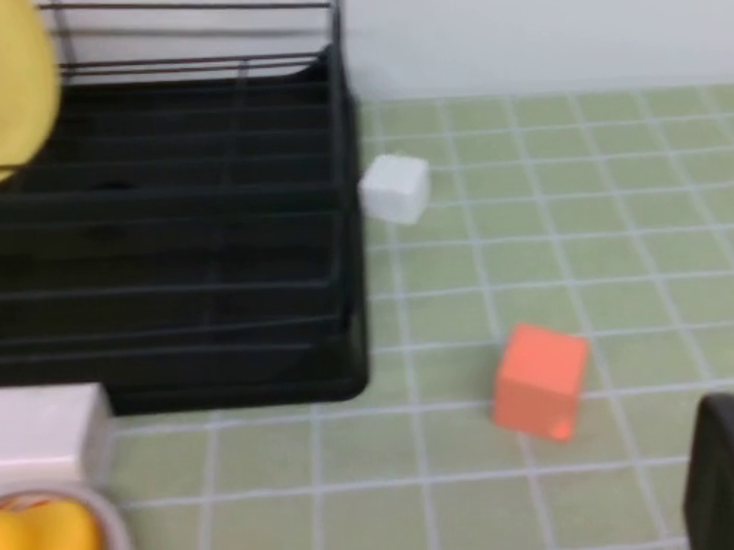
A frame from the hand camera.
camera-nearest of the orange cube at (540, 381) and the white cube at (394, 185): the orange cube
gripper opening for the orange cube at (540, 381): 3.7 cm
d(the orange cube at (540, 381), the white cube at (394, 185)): 17.3 cm
